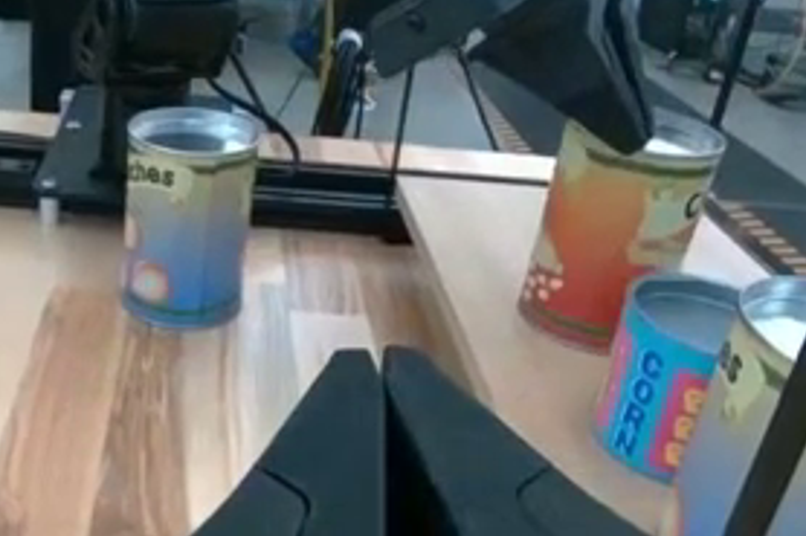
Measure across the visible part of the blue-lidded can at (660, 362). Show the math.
Real size: about 7.7 cm
Opposite edges: (626, 462), (691, 276)
Apparent size = sqrt((691 - 626)^2 + (462 - 276)^2) = 197 px
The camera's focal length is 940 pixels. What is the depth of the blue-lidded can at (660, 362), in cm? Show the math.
Distance = focal length * real size / apparent size = 940 * 7.7 / 197 = 36.7 cm
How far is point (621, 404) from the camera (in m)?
0.36
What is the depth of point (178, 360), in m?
0.47
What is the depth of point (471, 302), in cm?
46.3
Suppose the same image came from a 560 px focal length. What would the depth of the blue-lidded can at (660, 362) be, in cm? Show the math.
Distance = focal length * real size / apparent size = 560 * 7.7 / 197 = 21.9 cm
